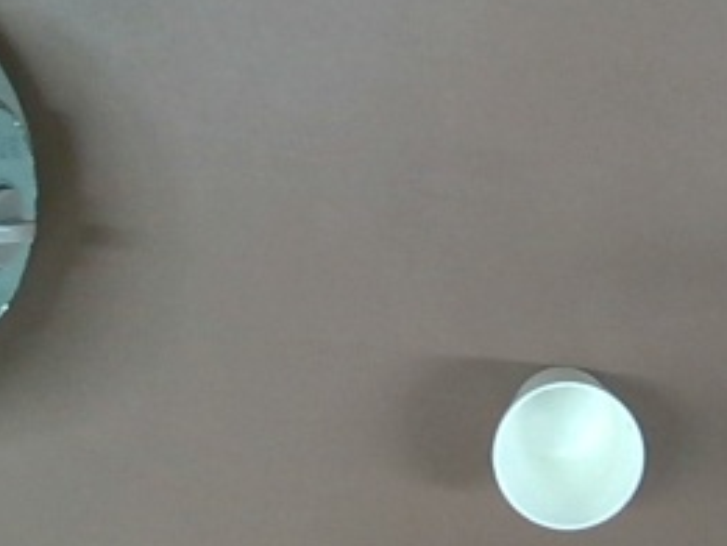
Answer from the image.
Prompt: Measure how far the surface at (380, 394) and the surface at (1, 494) are from each other. Answer in centimetres. A rough figure will do. Reply in plain English.
Response: The estimated distance from the surface at (1, 494) to the surface at (380, 394) is 23 cm.

Prompt: Let me know whether the surface at (371, 488) is farther from the camera than 47 cm. Yes or no?
Response: yes

Prompt: How far is the surface at (380, 394) from where the picture was taken? Answer in centimetres. A rough figure will do. Reply in plain English.
Response: The surface at (380, 394) has a depth from the camera of 63 cm.

Prompt: Report the depth value at the surface at (1, 494). Answer in centimetres. A rough figure will do. Reply in plain English.
Response: The depth of the surface at (1, 494) is 66 cm.

Prompt: Is the surface at (424, 500) nearer than 100 cm to the camera or not? Yes or no?
Response: yes

Prompt: Report the depth value at the surface at (96, 104). Answer in centimetres. A rough figure will do. Reply in plain English.
Response: The surface at (96, 104) has a depth from the camera of 62 cm.

Prompt: Could you estimate how far the surface at (616, 82) is from the camera? Answer in centimetres. A rough figure will do. Reply in plain English.
Response: Seen from the camera, the surface at (616, 82) lies at a depth of 59 cm.

Prompt: Find the depth of the surface at (48, 307). Answer in centimetres. A rough figure will do. Reply in plain English.
Response: The camera sees the surface at (48, 307) at a depth of 64 cm.

